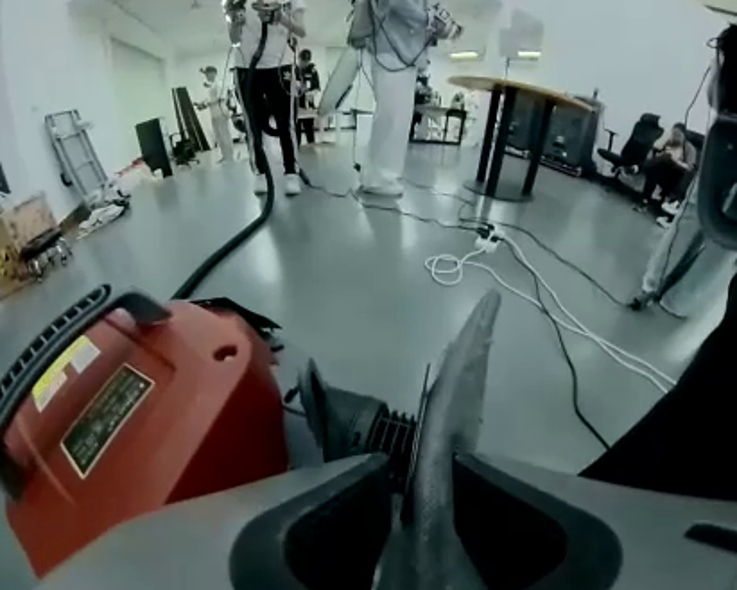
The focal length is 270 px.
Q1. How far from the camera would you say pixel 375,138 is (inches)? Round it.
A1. 64

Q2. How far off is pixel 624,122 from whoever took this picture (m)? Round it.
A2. 2.47

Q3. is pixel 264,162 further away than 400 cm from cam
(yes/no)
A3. no

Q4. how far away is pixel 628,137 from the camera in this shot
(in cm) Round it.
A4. 249

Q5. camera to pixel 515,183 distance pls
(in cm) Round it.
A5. 217

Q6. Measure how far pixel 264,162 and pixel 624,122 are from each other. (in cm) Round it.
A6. 457

